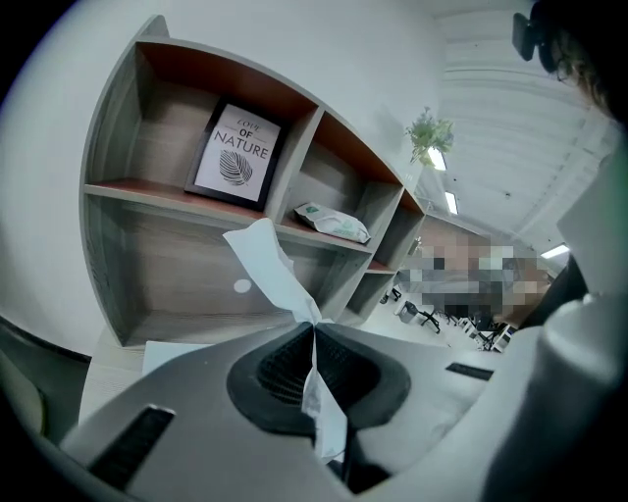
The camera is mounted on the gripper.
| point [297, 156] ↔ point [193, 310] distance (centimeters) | 47.5 |
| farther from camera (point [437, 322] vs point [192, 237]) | point [437, 322] |
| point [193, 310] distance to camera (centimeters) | 34.7 |
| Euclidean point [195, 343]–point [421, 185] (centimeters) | 476.8 |
